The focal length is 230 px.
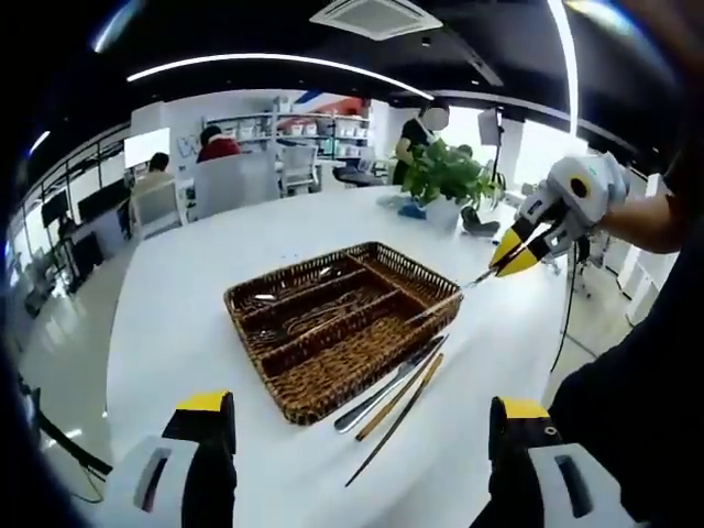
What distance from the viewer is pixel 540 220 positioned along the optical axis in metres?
0.198

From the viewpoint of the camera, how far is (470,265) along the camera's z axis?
0.591 metres

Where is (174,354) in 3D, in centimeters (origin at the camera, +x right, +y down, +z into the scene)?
(-30.7, 11.3, 26.8)

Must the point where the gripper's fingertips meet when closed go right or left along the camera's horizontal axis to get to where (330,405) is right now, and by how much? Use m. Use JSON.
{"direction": "left", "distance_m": 0.036}

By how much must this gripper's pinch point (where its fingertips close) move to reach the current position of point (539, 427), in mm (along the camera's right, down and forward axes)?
(72, 6, -66)

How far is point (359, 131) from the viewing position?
5.092 metres

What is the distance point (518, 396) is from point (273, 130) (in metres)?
5.840

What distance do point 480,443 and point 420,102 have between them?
693.1cm

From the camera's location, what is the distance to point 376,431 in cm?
22.9

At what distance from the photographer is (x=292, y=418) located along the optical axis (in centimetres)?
21.6

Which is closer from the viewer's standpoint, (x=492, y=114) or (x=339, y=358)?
(x=339, y=358)

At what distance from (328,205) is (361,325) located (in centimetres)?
74.3

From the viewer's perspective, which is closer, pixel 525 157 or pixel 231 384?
pixel 231 384

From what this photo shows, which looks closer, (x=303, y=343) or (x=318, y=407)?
(x=318, y=407)

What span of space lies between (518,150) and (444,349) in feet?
17.037

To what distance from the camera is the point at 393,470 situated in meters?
0.189

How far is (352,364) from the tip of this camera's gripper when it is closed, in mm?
191

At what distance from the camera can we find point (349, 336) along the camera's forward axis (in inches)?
13.60

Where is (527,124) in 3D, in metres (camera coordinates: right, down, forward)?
(3.335, -3.272, 2.972)

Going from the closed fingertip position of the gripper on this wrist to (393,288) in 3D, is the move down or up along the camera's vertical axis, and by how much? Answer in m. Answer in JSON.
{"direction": "up", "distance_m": 0.044}

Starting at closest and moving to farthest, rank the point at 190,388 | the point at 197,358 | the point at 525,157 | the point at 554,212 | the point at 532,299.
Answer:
the point at 554,212
the point at 190,388
the point at 197,358
the point at 532,299
the point at 525,157

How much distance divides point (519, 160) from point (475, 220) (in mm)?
4459

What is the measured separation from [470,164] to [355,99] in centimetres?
608.9

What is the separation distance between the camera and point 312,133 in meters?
4.609

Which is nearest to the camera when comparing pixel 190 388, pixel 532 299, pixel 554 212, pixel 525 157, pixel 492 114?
pixel 554 212

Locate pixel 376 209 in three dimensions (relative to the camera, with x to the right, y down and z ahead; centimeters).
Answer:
(5.3, -32.1, 95.3)

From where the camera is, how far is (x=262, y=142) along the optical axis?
13.903 ft
